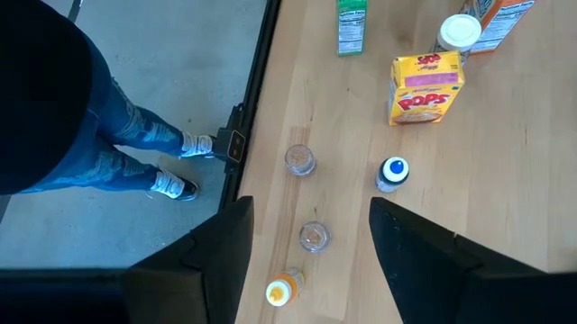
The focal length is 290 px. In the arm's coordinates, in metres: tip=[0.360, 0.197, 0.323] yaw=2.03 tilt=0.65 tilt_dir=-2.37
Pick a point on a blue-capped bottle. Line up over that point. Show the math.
Blue-capped bottle: pixel (393, 170)
Where the gripper would land: (347, 230)
Offset right in the image: about 0.057 m
Offset up in the image: about 0.064 m
Image right, in the arm's axes = (cos(yaw), sin(yaw)) = (cos(2.03), sin(2.03)) = (-0.443, 0.896)
Image up, in the arm's axes = (-sin(yaw), cos(yaw)) = (-0.896, -0.443)
Move = offset right * image right + offset up * image up = 0.057 * (-0.443, 0.896) + 0.064 * (-0.896, -0.443) = (-0.083, 0.023) m
Goal = tip + move = (0.360, 0.197) + (-0.083, 0.023) = (0.277, 0.220) m
Distance to move = sqrt((-0.083)^2 + 0.023^2) = 0.086 m
Lined up already (within 0.02 m)? 0.086 >= 0.02, so no
